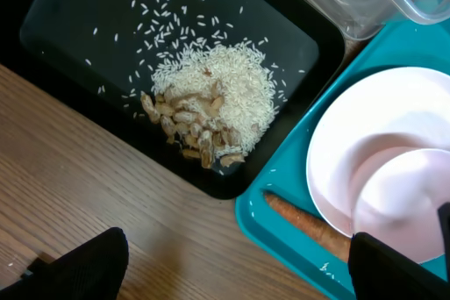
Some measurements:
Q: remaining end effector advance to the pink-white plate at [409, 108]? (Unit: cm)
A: around 20.1 centimeters
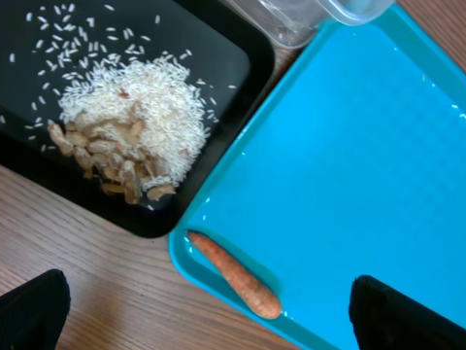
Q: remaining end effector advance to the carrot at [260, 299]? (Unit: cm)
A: around 14.8 centimeters
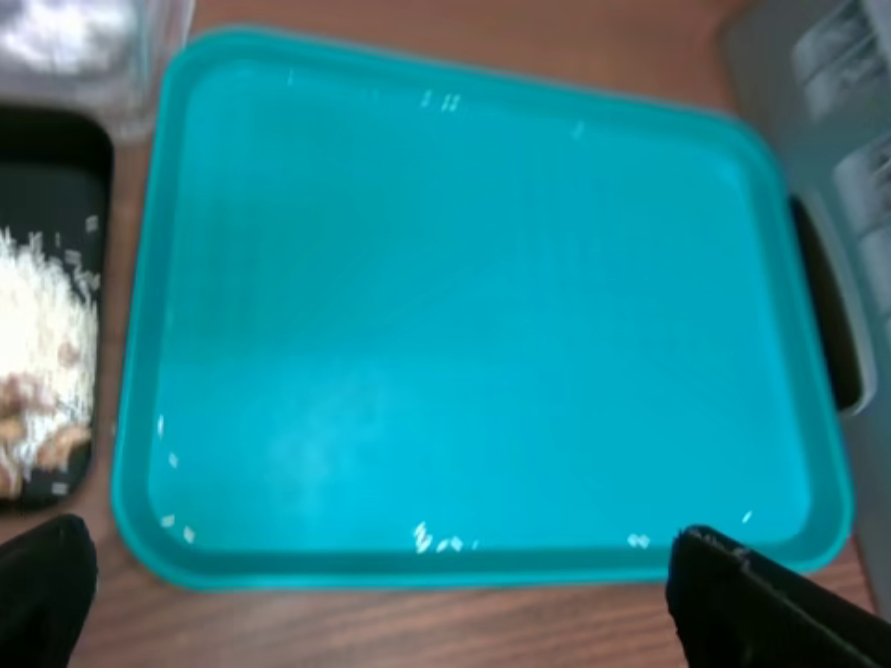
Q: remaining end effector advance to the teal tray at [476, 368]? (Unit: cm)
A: around 22.4 centimeters
